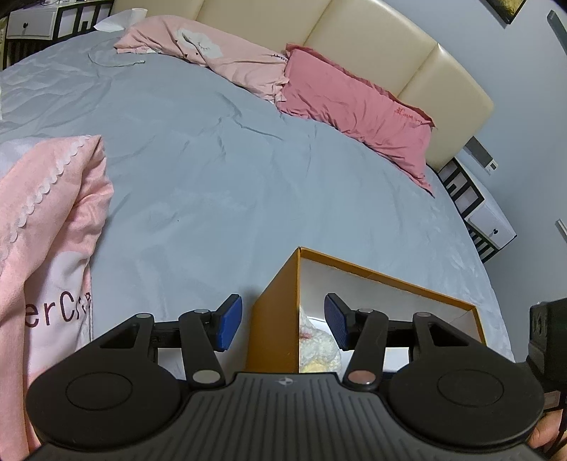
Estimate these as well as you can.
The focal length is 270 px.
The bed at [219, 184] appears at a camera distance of 40.3 centimetres.
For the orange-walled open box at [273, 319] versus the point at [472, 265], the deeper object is the point at [472, 265].
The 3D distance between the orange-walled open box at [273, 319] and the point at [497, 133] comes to 164.3 centimetres.
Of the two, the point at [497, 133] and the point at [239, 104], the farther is the point at [497, 133].
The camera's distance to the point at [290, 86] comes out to 77.3 centimetres.
